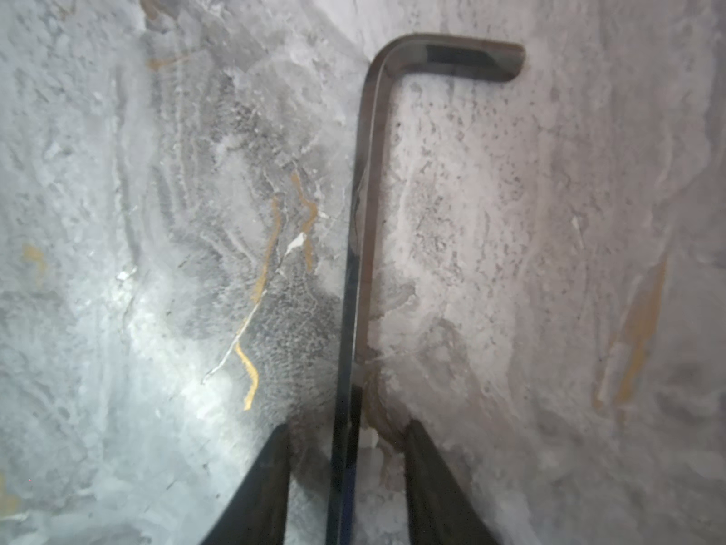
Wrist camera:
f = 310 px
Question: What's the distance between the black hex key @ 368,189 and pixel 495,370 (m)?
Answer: 0.07 m

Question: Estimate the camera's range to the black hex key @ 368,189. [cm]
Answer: 9 cm

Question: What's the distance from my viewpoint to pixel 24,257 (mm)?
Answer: 86 mm

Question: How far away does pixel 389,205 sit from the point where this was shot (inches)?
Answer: 4 in

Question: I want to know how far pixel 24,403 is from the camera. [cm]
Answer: 9 cm

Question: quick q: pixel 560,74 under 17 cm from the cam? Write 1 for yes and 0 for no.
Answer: 1

